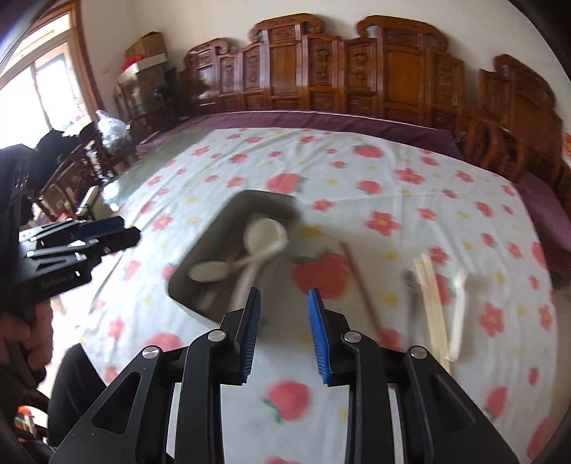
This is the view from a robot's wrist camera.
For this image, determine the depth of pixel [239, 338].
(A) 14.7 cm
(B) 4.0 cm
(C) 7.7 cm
(C)
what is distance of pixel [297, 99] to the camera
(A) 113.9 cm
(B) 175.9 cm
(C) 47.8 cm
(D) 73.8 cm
(A)
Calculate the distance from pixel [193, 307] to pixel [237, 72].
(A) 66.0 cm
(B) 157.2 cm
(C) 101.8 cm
(B)
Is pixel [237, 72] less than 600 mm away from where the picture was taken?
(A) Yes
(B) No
(B)
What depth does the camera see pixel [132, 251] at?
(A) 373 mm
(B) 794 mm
(A)
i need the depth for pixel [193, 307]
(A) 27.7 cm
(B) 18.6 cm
(A)
